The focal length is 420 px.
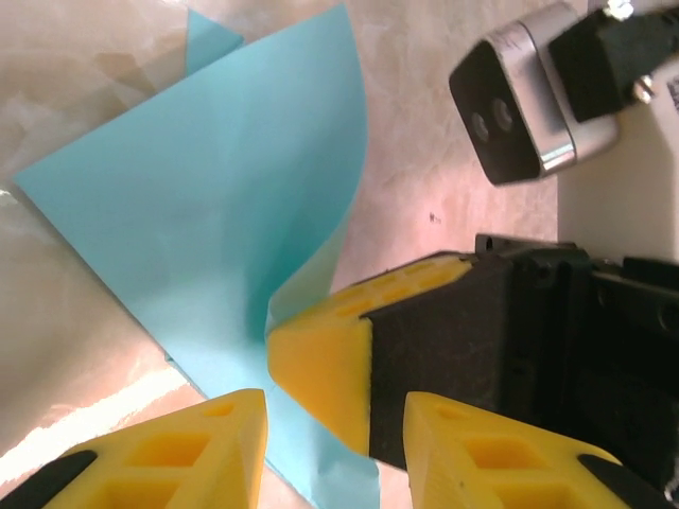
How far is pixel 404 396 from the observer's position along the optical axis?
0.095m

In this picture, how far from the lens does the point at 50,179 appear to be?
0.090m

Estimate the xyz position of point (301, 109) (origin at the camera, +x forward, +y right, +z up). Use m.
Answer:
(0.148, -0.011, 0.053)

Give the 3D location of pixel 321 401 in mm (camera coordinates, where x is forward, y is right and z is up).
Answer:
(107, -3, -37)

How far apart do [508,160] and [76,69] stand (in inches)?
4.39

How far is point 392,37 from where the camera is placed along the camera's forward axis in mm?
187

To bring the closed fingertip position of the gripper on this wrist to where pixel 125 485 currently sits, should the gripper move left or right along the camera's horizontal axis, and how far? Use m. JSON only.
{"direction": "left", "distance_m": 0.030}

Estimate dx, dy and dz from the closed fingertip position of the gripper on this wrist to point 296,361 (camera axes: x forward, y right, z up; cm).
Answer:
(2.2, -1.1, 0.6)

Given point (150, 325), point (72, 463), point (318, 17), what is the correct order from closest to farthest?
point (72, 463)
point (150, 325)
point (318, 17)

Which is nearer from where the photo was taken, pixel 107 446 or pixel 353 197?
pixel 107 446

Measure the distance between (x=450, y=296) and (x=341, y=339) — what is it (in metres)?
0.028

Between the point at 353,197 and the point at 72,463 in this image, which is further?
the point at 353,197

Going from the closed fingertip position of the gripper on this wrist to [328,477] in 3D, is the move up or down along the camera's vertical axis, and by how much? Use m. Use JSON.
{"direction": "down", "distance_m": 0.063}

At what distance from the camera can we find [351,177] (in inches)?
6.89

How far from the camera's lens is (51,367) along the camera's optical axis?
3.73 inches

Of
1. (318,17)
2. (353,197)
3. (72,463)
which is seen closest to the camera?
(72,463)

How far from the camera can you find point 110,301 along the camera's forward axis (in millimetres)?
104

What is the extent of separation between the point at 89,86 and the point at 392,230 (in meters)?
0.142

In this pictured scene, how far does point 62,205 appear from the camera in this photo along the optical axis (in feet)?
0.305

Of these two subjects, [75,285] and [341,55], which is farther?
[341,55]

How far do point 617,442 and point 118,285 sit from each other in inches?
4.67

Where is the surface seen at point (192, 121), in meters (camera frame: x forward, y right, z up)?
(0.115, -0.039, 0.038)

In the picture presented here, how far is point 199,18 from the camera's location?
113mm

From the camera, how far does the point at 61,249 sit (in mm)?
94

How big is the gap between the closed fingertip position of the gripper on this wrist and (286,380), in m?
0.029

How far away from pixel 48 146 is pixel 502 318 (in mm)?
108
